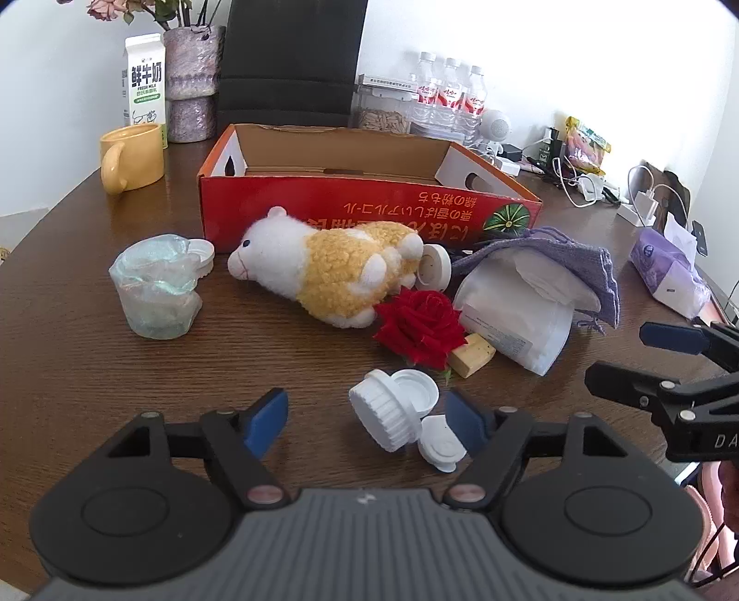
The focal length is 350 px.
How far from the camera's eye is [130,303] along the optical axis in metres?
0.171

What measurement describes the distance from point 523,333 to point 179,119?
67.3cm

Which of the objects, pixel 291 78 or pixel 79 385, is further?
pixel 291 78

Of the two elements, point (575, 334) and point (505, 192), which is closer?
point (575, 334)

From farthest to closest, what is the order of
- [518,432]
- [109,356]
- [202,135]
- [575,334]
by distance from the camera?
[202,135], [575,334], [109,356], [518,432]

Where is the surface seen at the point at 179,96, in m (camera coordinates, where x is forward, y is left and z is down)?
(0.473, 0.343, -0.387)

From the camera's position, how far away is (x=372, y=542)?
0.153 ft

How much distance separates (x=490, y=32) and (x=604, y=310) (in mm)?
758

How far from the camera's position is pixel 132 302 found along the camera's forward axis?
0.170 m

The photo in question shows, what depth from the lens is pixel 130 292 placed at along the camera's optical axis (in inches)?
6.47

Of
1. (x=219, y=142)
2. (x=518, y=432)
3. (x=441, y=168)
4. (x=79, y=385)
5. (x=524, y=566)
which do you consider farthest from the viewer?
(x=441, y=168)

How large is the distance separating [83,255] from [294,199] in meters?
0.223

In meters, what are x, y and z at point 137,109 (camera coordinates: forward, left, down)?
(0.427, 0.401, -0.348)

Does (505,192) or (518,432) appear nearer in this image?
(518,432)

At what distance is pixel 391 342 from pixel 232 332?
103 millimetres

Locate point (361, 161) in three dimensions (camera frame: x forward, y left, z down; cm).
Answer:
(46.9, 0.8, -21.4)

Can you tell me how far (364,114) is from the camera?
0.588 meters

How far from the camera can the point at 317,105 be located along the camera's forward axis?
56.0 centimetres

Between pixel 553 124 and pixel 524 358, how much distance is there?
869 millimetres

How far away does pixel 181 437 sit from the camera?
0.083 meters

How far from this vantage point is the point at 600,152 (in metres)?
0.794

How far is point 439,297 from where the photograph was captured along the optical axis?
0.711 feet

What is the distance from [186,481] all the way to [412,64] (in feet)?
2.695
